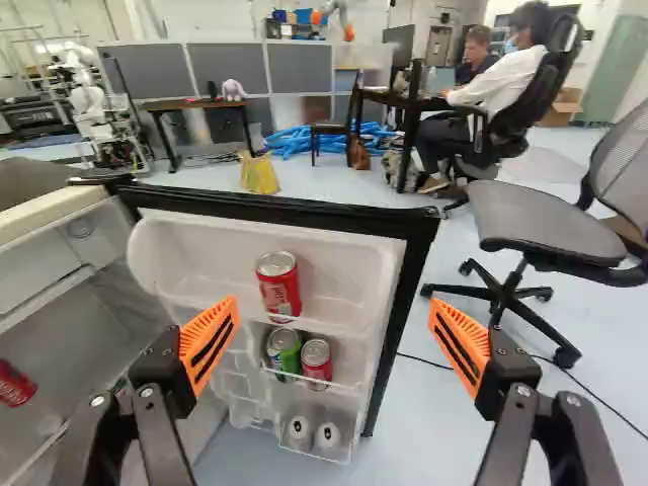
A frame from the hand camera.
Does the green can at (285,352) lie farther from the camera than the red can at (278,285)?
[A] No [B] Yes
B
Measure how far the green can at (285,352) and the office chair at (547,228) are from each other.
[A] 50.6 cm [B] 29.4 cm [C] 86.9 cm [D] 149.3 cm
C
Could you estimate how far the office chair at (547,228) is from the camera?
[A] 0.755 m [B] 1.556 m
A
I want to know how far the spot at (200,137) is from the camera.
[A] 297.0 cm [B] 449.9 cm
A
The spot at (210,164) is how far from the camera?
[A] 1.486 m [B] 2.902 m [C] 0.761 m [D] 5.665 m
B
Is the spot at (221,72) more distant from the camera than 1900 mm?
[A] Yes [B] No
A
